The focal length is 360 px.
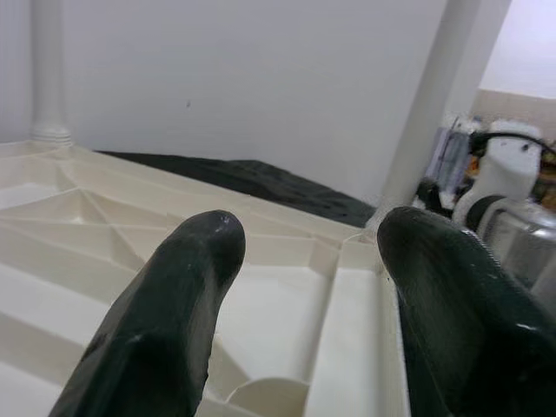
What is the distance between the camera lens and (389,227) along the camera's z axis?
9.7cm

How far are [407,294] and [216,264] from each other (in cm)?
4.8

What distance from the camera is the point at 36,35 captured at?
1.413 feet

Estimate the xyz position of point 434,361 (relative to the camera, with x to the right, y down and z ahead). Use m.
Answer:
(0.032, 0.032, 0.073)

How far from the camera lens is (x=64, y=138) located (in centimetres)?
47.0

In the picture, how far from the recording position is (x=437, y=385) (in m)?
0.070

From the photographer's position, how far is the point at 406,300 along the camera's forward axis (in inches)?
3.54

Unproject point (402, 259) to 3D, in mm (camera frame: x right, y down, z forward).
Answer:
(31, 13, 89)

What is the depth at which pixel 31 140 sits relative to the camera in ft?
1.482

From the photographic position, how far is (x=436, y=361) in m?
0.072

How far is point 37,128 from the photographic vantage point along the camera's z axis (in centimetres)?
45.4

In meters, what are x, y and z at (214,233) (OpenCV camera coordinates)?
(-0.016, 0.006, 0.086)

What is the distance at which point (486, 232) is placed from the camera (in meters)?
0.310
